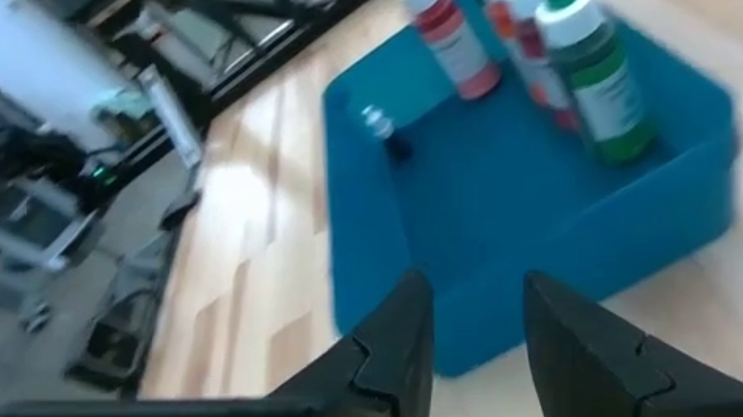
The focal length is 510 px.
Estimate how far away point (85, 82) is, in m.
3.567
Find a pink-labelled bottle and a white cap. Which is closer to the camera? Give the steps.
Pink-labelled bottle: pixel (453, 43), depth ≈ 36.1 cm
White cap: pixel (569, 24), depth ≈ 22.1 cm
Compare the depths: 22.1 < 36.1
Closer to the camera: white cap
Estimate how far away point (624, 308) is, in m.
0.232
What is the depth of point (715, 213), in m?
0.204
